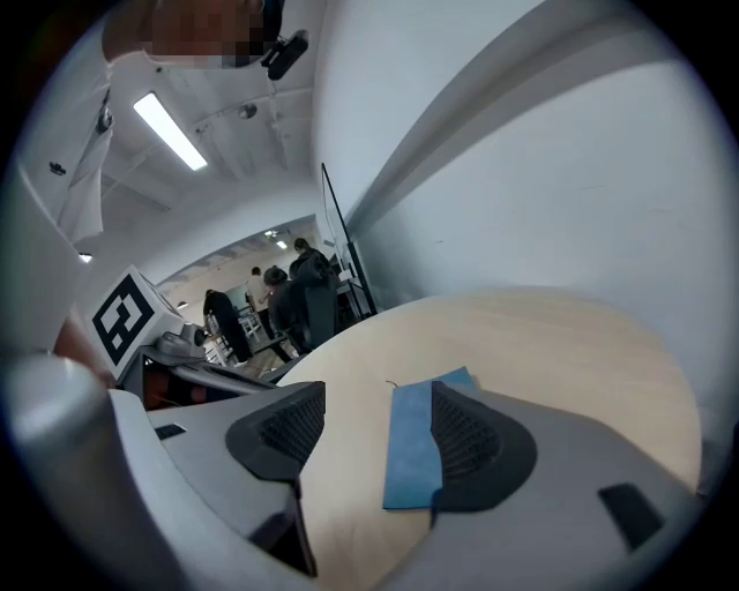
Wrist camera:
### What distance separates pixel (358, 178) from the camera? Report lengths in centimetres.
123.3

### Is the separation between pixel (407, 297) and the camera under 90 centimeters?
no

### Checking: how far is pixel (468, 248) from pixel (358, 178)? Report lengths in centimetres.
103.3

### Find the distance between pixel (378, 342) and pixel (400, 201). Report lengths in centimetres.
99.6

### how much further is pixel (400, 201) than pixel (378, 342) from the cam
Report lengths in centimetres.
53.1

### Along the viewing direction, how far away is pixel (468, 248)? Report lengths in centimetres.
77.5

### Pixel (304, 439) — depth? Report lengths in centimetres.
6.9

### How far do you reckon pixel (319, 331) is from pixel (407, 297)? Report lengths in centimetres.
90.3

